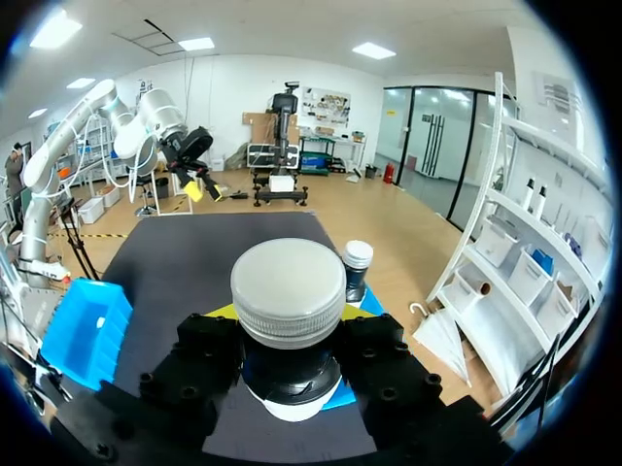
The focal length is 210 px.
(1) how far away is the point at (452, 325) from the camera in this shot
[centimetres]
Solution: 96.7
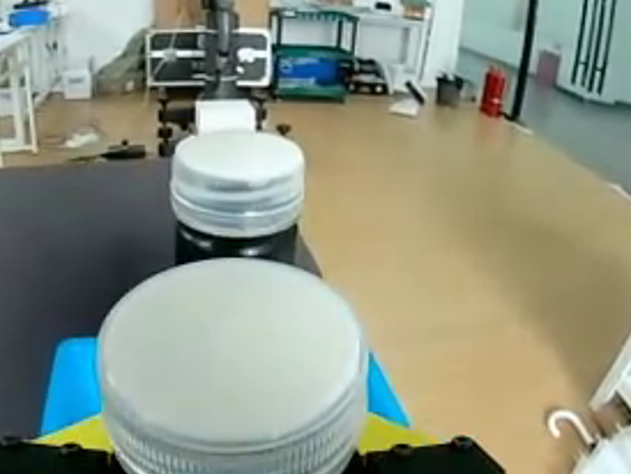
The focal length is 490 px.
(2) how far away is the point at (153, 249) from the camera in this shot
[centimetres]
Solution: 44.9
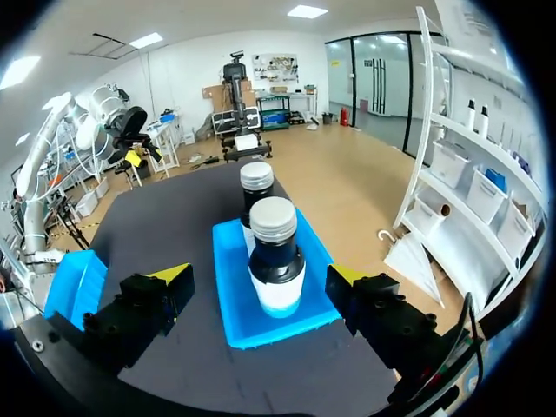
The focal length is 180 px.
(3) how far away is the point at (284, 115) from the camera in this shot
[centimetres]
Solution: 379.5
